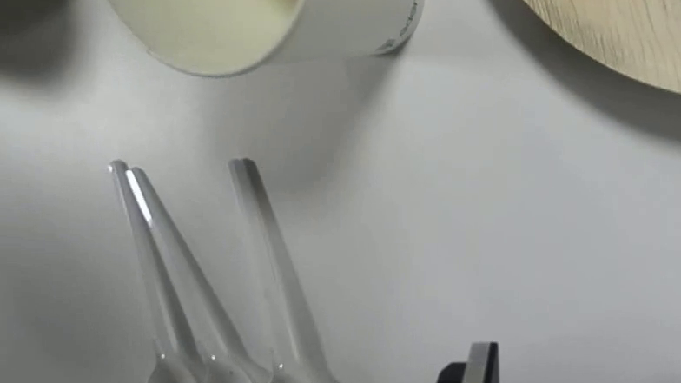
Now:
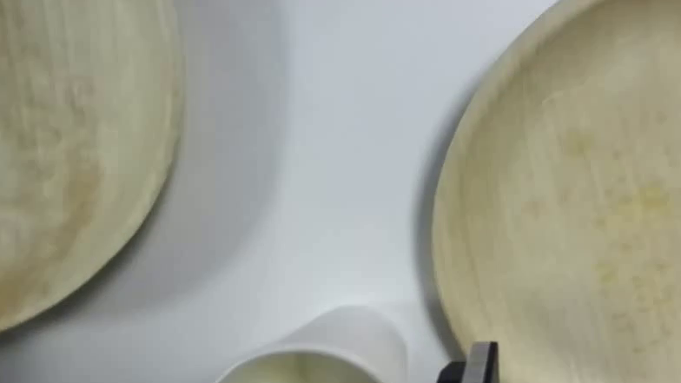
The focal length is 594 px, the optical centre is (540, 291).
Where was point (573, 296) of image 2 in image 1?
out of view
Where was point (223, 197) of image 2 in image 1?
out of view
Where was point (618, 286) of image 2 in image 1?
out of view
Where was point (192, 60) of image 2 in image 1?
out of view
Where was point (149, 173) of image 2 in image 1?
out of view
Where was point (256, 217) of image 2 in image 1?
out of view
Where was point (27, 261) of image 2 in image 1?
out of view
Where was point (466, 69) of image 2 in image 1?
out of view
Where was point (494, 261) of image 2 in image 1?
out of view
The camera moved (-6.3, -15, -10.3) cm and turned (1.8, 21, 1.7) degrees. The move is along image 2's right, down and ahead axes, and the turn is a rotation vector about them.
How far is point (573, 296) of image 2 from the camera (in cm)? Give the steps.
Same point in image 1: out of view, so can't triangulate
Estimated depth ≈ 31.1 cm
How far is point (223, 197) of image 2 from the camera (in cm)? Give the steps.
Same point in image 1: out of view, so can't triangulate
Estimated depth ≈ 28.4 cm
